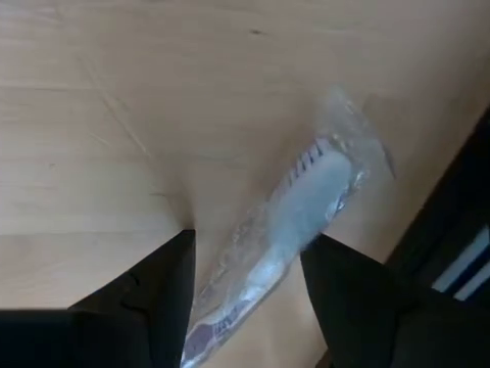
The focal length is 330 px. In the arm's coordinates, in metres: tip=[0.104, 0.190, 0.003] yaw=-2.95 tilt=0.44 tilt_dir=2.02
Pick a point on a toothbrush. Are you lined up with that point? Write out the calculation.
Toothbrush: at (306, 199)
Where the gripper would land: (247, 241)
Gap right in the image ≈ 0.016 m
Gap up in the image ≈ 0.018 m
Image right, in the arm's axes = (cos(yaw), sin(yaw)) = (cos(-2.95), sin(-2.95)) = (-0.982, -0.190)
Image up, in the arm's axes = (-sin(yaw), cos(yaw)) = (0.190, -0.982)
Move = gap right × image right + gap up × image up = 0.016 × (-0.982, -0.190) + 0.018 × (0.190, -0.982) = (-0.012, -0.021) m
Target = tip + move = (0.104, 0.190) + (-0.012, -0.021) = (0.092, 0.169) m
Length of the move = √((-0.012)² + (-0.021)²) = 0.024 m
Lined up (within 0.02 m)? 0.024 ≥ 0.02, so no
